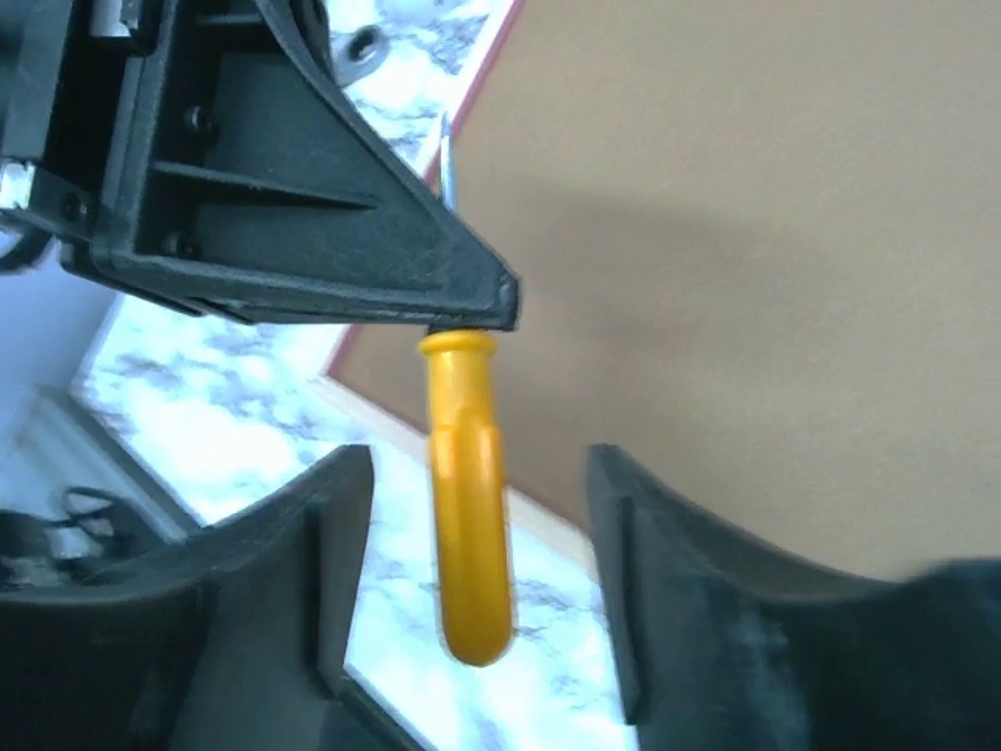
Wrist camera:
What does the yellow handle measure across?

I'd estimate 1.6 cm.

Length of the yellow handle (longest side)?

Maybe 7.2 cm.

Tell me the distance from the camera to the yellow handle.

13.0 cm.

